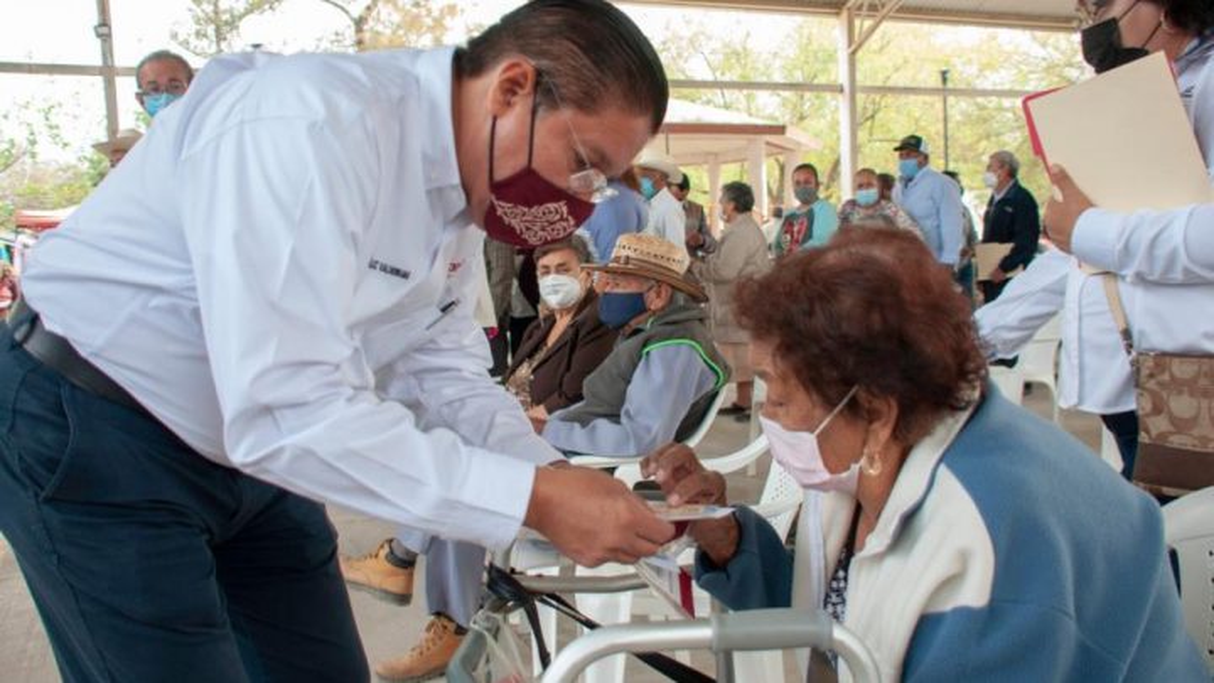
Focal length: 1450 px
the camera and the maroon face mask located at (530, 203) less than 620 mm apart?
No.
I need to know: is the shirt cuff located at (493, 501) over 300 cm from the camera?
No.
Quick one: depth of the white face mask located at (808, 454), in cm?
The white face mask located at (808, 454) is at a depth of 146.9 cm.
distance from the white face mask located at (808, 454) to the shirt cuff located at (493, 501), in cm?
distance from the white face mask located at (808, 454) to the shirt cuff located at (493, 501) is roughly 36.6 cm
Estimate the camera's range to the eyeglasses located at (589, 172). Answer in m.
The camera sees the eyeglasses located at (589, 172) at a depth of 1.412 m.
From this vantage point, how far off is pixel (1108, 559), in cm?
The camera is separated from pixel (1108, 559) by 132.1 cm.
